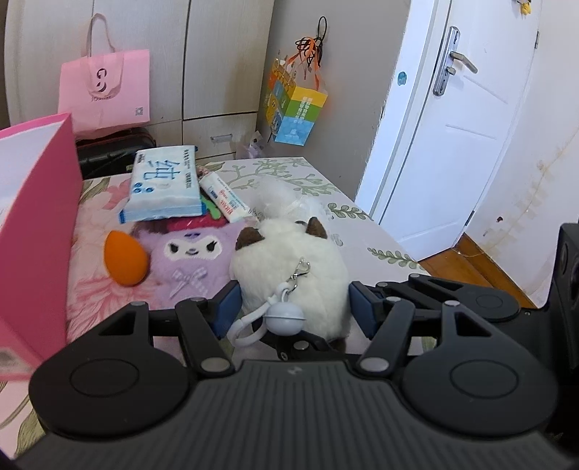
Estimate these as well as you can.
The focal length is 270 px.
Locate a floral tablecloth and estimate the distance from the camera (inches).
[362, 231], 13.0 inches
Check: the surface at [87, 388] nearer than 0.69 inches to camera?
Nope.
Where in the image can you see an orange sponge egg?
[124, 259]
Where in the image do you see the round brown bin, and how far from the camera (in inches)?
No round brown bin in view.
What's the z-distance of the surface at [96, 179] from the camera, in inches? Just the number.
12.4
